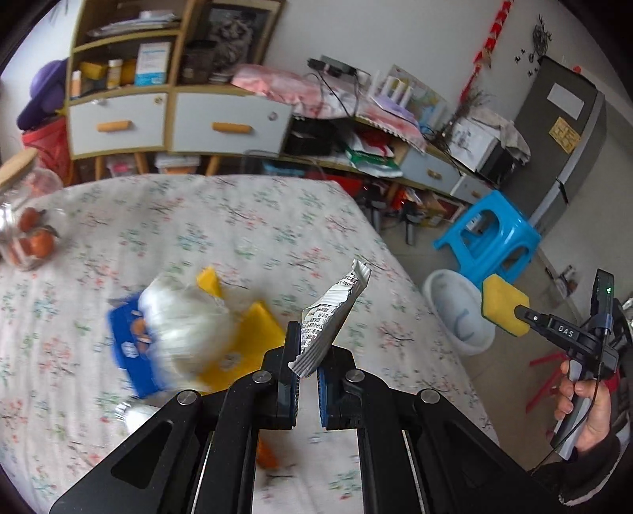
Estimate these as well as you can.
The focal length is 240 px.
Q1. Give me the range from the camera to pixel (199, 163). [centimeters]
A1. Maybe 72.2 centimeters.

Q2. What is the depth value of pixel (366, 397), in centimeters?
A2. 6.4 centimeters.

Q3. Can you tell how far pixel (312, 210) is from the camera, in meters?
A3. Close to 0.393 meters.

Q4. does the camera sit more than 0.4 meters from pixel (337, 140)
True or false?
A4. true

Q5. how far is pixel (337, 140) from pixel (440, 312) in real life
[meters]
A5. roughly 0.751 meters

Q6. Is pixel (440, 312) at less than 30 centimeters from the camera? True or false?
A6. false

